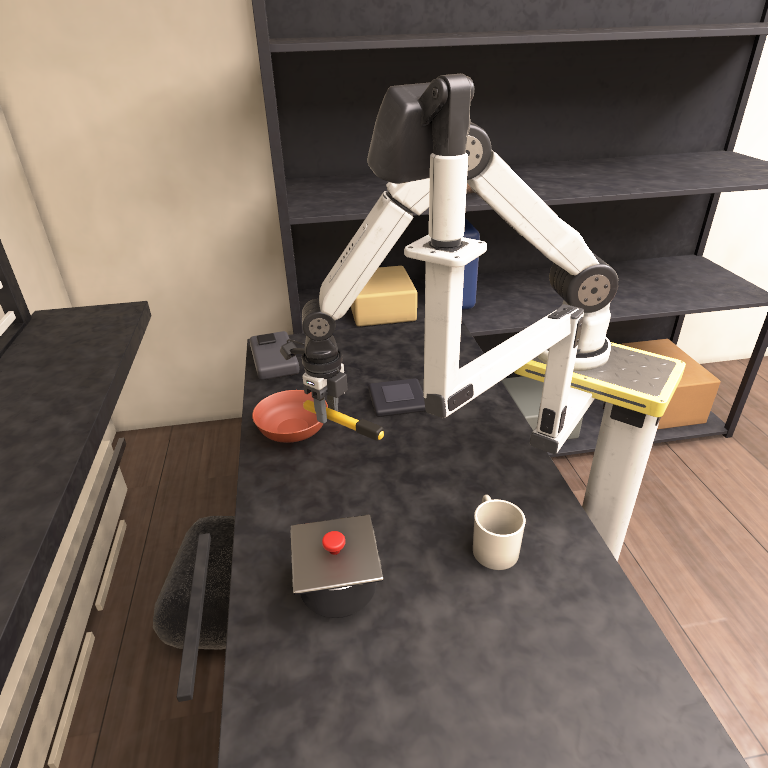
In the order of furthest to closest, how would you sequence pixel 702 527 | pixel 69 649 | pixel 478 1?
pixel 702 527, pixel 478 1, pixel 69 649

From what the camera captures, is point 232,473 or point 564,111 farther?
point 232,473

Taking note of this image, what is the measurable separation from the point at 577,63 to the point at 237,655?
2.117m

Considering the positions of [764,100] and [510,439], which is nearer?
[510,439]

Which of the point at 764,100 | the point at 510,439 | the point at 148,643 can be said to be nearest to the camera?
the point at 510,439

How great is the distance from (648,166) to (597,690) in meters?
1.879

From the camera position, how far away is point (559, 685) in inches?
31.52

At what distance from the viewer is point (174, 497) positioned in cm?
220.4

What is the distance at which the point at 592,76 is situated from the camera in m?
2.028

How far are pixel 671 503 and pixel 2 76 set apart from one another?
2.708 meters

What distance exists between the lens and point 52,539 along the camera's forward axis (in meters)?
0.922

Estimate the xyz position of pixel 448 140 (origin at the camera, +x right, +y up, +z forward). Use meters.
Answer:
(0.054, 0.204, 0.474)

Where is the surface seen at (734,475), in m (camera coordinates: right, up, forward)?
(1.379, -0.360, 2.231)

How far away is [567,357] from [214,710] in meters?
1.364

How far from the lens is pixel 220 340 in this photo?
2414 millimetres

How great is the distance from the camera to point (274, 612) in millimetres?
910

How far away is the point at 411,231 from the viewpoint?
7.288 feet

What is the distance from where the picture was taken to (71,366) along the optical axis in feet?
4.412

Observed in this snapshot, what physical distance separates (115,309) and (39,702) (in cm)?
101.9

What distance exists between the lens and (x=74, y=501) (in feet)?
3.344

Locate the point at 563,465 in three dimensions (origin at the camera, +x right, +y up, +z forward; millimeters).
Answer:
(729, -331, 2305)

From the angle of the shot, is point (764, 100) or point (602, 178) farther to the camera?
point (764, 100)

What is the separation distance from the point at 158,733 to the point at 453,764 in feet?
3.598
